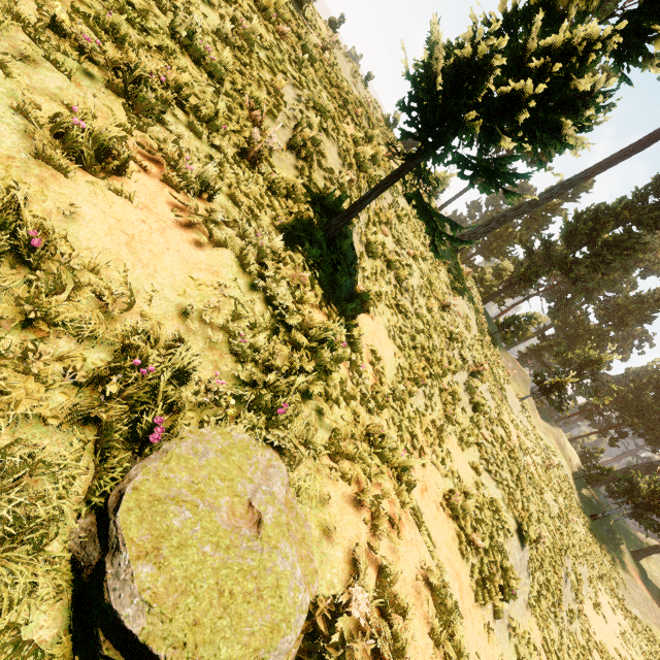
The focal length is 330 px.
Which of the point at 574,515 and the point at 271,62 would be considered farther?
the point at 574,515

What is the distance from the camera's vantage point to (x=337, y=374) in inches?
173

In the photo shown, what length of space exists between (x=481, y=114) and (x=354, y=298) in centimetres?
383

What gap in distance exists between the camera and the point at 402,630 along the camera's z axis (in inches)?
105

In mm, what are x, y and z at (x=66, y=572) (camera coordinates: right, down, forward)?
(-1446, 1333, 1812)

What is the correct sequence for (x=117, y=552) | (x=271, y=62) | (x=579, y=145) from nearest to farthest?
(x=117, y=552) → (x=579, y=145) → (x=271, y=62)

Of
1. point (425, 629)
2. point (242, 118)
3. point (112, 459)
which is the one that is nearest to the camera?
point (112, 459)

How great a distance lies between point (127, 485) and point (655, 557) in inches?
2528

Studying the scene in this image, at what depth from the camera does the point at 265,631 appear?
1616mm

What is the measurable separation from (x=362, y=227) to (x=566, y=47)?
5.78m

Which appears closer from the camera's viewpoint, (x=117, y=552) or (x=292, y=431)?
(x=117, y=552)

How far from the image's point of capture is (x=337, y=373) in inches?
173

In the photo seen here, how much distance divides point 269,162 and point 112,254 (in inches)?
169

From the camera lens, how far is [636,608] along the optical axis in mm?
24969

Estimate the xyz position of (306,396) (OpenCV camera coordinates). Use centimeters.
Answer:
(-26, 75, 373)

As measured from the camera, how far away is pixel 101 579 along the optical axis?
163 centimetres

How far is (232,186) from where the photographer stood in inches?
181

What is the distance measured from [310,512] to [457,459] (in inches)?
339

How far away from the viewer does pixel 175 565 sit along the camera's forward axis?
65.2 inches

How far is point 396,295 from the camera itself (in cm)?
1089

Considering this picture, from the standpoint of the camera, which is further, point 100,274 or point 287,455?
point 287,455

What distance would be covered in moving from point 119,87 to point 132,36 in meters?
1.35

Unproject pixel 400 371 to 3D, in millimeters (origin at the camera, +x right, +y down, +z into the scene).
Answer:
(1930, 1141, 9016)
